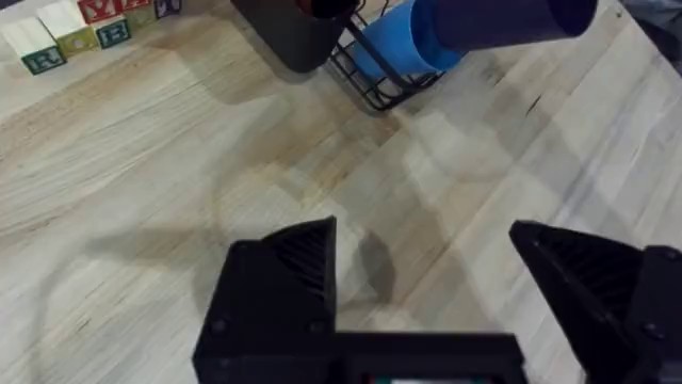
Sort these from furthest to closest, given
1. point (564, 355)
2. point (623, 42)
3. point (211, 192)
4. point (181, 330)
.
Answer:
point (623, 42) > point (564, 355) > point (211, 192) > point (181, 330)

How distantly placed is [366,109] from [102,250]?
298 millimetres

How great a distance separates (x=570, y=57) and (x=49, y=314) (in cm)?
72.6

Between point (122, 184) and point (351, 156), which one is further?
point (351, 156)

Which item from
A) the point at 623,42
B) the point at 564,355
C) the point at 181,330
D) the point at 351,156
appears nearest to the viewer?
the point at 181,330

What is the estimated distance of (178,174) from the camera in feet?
1.18

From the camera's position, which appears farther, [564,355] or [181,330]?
[564,355]

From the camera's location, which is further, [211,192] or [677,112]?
[677,112]

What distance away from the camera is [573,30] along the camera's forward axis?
0.864 feet

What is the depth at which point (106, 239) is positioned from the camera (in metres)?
0.33

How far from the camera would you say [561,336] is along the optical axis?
463 millimetres

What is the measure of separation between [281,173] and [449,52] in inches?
7.75

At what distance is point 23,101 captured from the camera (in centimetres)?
33.1

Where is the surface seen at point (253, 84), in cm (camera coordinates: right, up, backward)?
(-8.9, 11.7, -40.7)

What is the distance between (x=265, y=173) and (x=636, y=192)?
0.55 m

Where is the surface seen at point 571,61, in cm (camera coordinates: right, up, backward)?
(36.2, 20.8, -60.0)

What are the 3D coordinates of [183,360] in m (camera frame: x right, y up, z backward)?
(-0.129, -0.137, -0.324)

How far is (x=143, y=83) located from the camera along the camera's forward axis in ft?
1.21

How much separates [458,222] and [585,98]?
0.33 m

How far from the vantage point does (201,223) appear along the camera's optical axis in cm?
35.6

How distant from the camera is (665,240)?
57.3cm

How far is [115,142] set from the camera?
34.7cm

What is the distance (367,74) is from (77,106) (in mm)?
286
